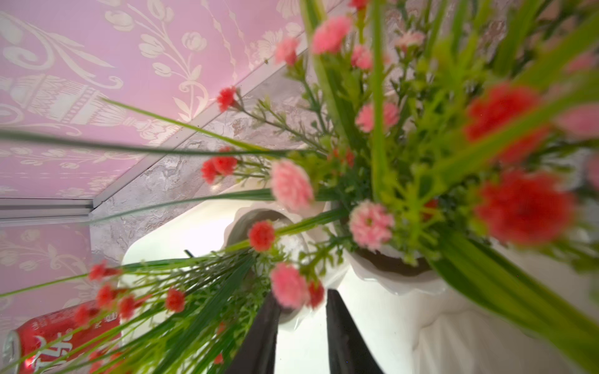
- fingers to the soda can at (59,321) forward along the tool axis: 10.9 centimeters
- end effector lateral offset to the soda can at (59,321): left 32.3 centimeters
